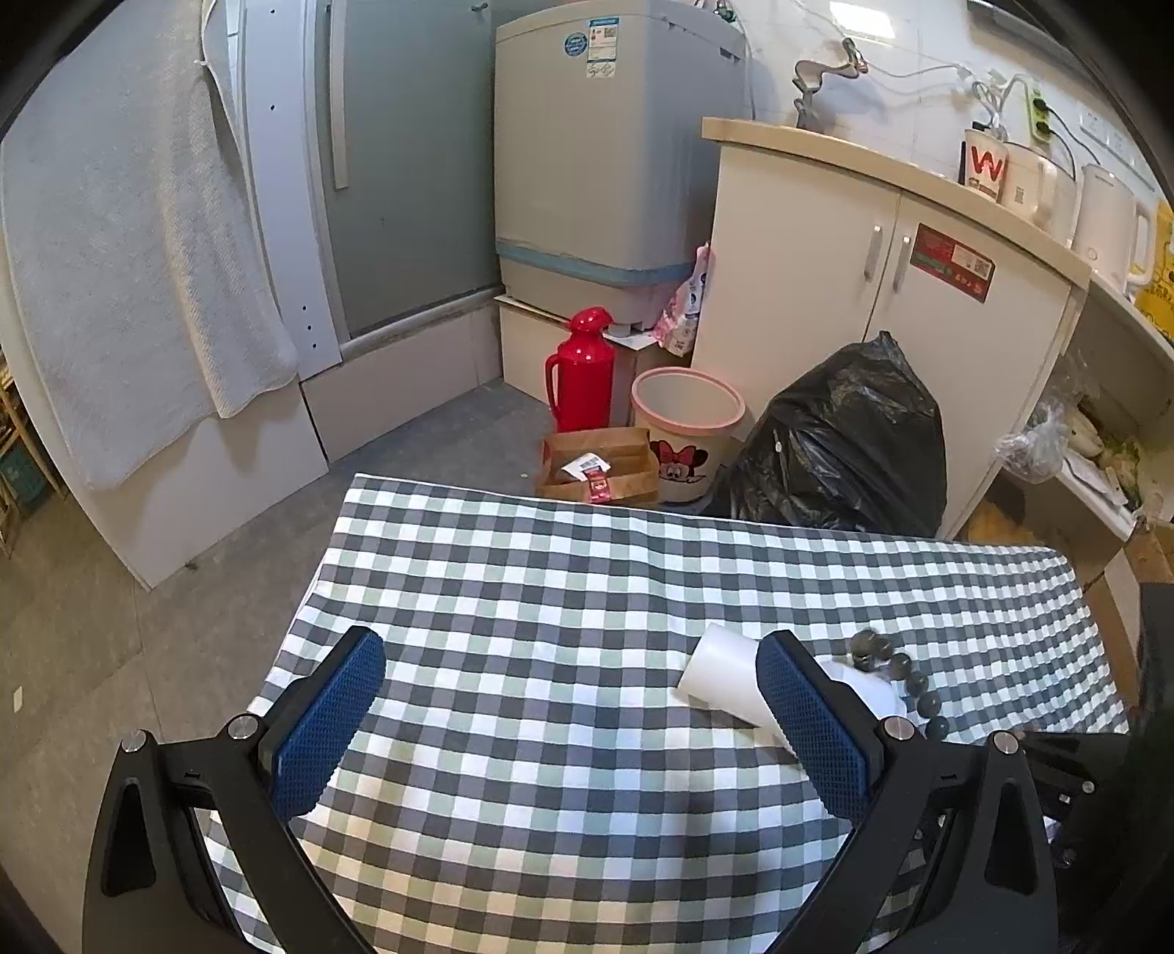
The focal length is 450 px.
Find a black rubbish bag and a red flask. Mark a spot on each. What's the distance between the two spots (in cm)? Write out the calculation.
Black rubbish bag: pixel (845, 448), depth: about 63.9 cm
Red flask: pixel (585, 359), depth: about 85.8 cm
Difference in the image plane: about 46.4 cm
Depth difference = 85.8 - 63.9 = 21.9 cm
Distance = sqrt(difference in the image plane^2 + depth difference^2) = sqrt(46.4^2 + 21.9^2) = 51.3 cm
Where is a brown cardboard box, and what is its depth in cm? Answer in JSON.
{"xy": [633, 478], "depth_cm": 67.6}
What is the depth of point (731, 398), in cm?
89.4
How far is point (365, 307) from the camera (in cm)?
93.3
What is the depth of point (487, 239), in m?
1.040
